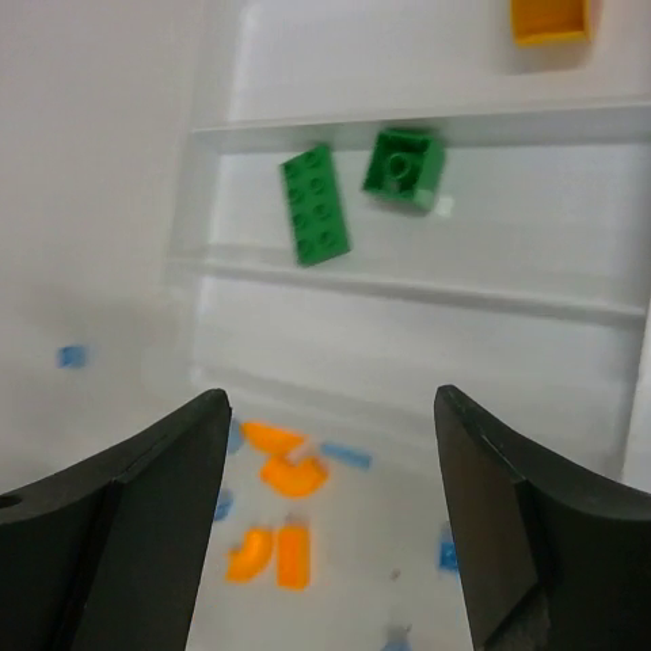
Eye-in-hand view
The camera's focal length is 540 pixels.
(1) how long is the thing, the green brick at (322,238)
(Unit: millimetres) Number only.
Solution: 64
